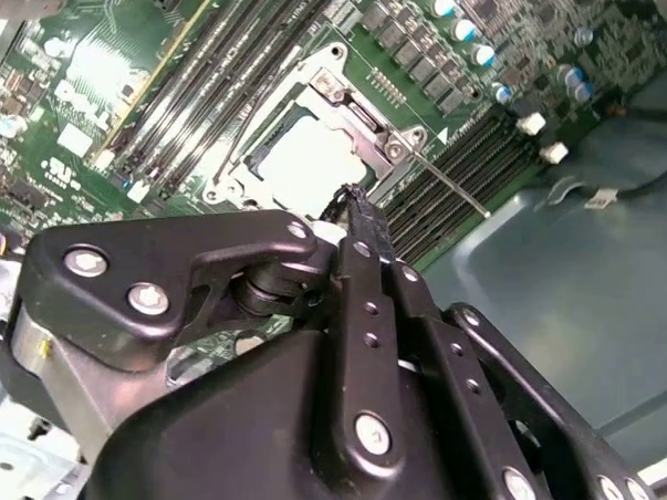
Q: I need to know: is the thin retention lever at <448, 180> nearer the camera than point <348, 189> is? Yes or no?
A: No
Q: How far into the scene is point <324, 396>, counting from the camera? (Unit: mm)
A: Around 73 millimeters
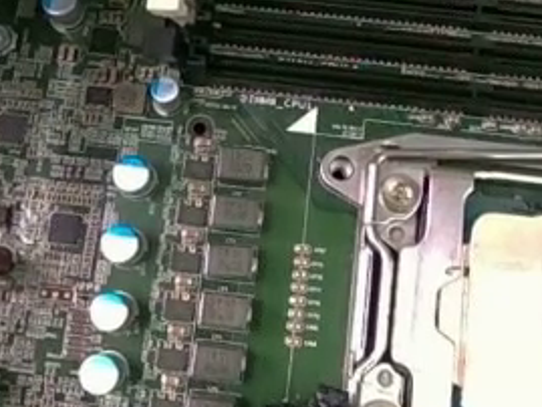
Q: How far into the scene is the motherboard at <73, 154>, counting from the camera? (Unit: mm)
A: Around 179 millimeters
